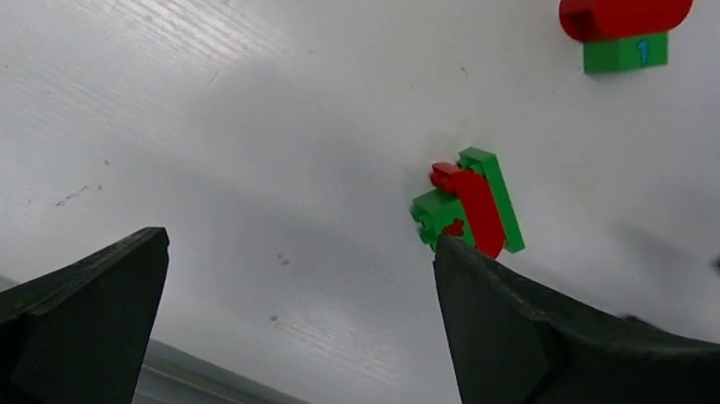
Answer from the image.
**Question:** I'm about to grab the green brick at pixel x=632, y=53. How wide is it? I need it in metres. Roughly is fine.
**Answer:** roughly 0.02 m

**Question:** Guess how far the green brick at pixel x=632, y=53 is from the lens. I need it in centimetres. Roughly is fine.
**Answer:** Depth: 28 cm.

